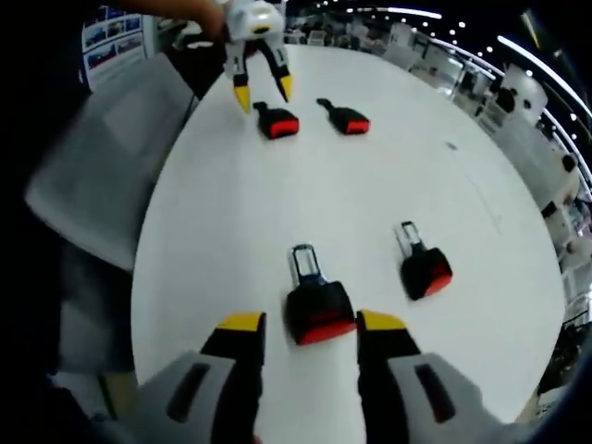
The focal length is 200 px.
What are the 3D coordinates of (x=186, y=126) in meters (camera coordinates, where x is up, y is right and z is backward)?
(0.199, -0.229, -0.301)

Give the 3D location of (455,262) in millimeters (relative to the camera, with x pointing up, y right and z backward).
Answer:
(-46, 199, -194)

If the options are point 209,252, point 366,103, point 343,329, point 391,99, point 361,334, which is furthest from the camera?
point 391,99

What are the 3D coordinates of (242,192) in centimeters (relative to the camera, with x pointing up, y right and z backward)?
(4.0, -7.0, -22.1)

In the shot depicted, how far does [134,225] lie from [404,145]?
461mm

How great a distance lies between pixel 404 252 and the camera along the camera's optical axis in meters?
0.197

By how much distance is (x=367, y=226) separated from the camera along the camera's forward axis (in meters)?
0.210

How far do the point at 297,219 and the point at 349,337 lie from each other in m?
0.128

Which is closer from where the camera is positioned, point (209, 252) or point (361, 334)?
point (361, 334)

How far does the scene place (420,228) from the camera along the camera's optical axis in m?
0.215

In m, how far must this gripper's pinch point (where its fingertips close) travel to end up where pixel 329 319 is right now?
0.016

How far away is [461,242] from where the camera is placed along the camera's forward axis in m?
0.210

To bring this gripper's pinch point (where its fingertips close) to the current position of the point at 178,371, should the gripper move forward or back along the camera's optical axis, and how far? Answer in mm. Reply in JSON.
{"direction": "back", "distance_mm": 82}

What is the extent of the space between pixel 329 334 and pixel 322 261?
7.3 cm

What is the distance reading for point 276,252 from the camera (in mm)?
186

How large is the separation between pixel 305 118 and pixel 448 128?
1.529 ft

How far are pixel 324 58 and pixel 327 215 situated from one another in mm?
973

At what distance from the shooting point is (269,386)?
123 millimetres

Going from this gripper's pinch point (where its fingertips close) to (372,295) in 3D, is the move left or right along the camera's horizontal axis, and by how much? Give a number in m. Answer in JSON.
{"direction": "right", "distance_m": 0.063}

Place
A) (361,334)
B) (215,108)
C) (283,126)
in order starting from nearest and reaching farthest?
(361,334) → (283,126) → (215,108)

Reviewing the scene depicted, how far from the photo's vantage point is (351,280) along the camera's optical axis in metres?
0.177

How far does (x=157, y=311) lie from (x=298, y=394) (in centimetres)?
15.3

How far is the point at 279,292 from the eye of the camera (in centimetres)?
16.7

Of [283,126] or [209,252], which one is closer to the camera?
[209,252]

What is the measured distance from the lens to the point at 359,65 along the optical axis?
0.714 meters

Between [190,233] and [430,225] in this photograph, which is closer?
[190,233]

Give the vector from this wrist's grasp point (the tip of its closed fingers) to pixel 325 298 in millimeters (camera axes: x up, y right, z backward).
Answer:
(9, 13, -11)
